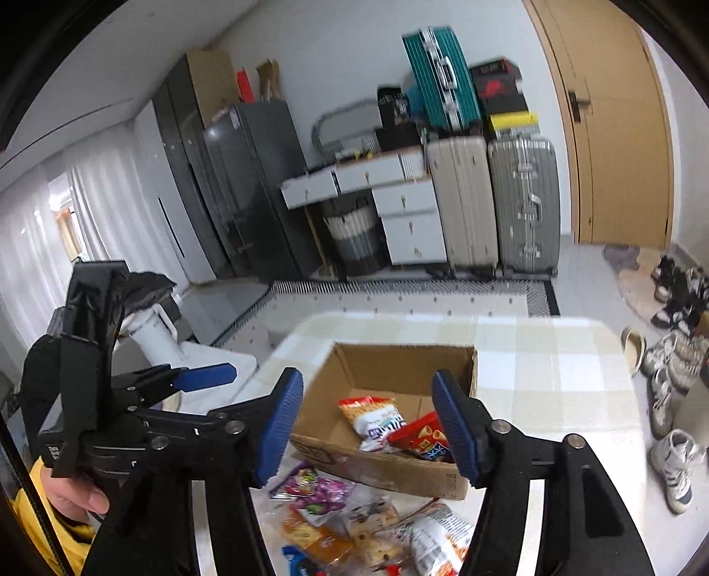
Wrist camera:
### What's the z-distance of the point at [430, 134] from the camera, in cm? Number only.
124.1

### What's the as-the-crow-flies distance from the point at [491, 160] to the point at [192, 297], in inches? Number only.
127.6

